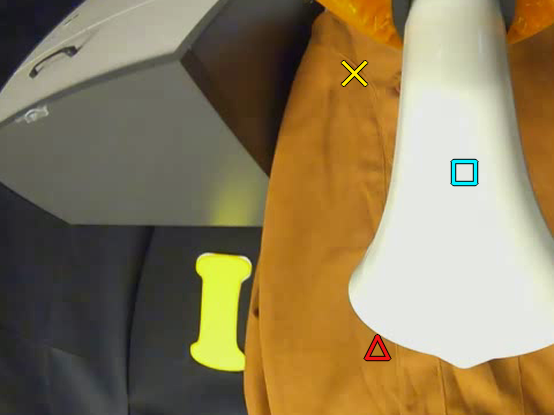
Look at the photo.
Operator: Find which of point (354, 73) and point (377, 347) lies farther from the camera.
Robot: point (354, 73)
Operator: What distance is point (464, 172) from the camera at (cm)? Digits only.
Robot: 9.5
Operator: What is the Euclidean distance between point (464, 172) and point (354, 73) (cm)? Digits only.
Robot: 29.6
